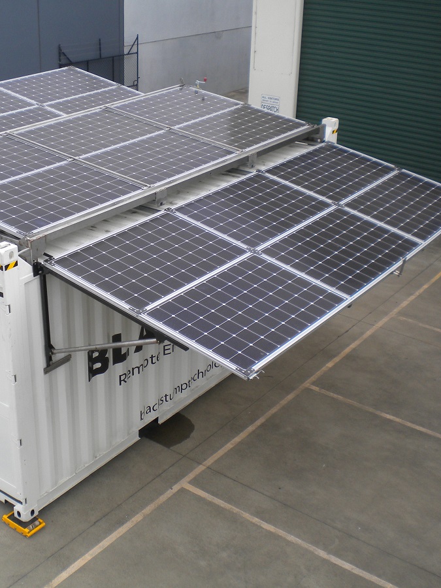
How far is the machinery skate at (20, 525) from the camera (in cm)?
793.9
